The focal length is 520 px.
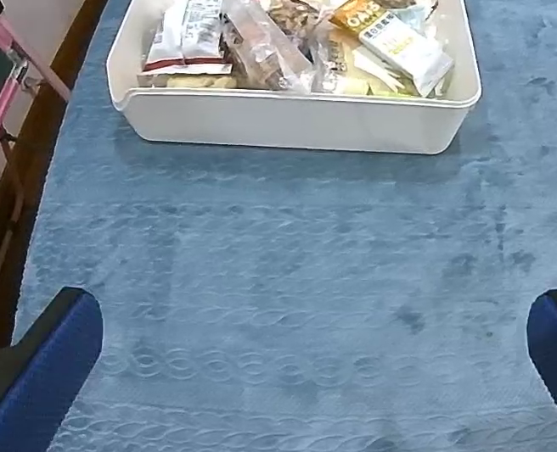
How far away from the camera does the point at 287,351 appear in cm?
39.3

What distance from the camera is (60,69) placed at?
137.1 centimetres

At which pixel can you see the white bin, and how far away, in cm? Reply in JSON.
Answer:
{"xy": [296, 124], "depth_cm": 42.8}

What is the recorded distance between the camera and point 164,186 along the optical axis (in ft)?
1.513

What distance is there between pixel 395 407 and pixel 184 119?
0.950ft

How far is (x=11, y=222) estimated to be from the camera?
1206mm

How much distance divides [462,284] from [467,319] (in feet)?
0.097

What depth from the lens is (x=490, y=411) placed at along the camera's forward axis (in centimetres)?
35.9

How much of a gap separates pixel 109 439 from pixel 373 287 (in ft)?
0.790

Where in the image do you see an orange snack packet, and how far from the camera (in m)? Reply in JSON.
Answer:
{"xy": [364, 13], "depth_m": 0.459}

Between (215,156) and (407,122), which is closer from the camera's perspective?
(407,122)

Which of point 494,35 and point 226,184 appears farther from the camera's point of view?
point 494,35

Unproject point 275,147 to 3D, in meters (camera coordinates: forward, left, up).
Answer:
(0.471, 0.003, 0.071)

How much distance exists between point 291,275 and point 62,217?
215mm

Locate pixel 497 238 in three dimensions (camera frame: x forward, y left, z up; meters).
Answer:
(0.420, -0.186, -0.015)

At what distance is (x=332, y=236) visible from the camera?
431mm

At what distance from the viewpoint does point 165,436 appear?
36.8 cm

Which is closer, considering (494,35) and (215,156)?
(215,156)

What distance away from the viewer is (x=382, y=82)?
44.7 centimetres
